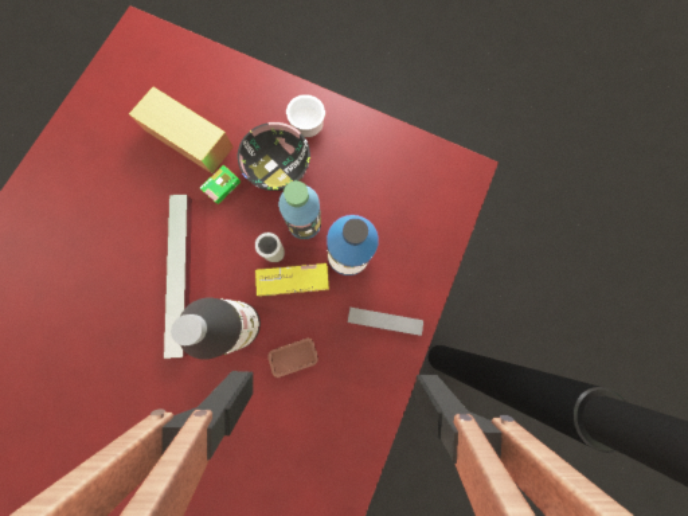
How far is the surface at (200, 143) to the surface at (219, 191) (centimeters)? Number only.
7.6
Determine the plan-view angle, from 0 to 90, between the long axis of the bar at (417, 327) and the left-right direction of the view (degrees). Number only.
10
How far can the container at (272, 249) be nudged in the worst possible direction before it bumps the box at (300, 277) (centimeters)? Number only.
1.1
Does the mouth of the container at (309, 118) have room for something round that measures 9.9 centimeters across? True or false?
False
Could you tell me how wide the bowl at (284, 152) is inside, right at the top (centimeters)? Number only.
10.6
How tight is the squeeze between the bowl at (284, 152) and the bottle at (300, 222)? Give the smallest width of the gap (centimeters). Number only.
2.5
